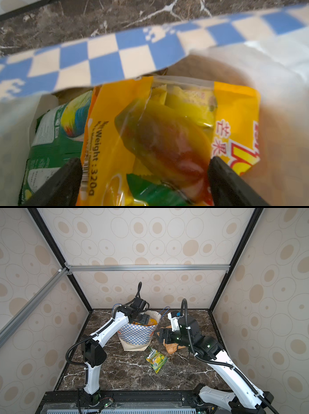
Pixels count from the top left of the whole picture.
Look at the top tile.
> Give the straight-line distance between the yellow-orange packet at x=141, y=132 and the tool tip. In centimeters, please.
2.0 centimeters
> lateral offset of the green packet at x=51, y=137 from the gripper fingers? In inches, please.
4.3 inches left
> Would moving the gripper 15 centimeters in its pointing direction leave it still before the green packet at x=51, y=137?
No
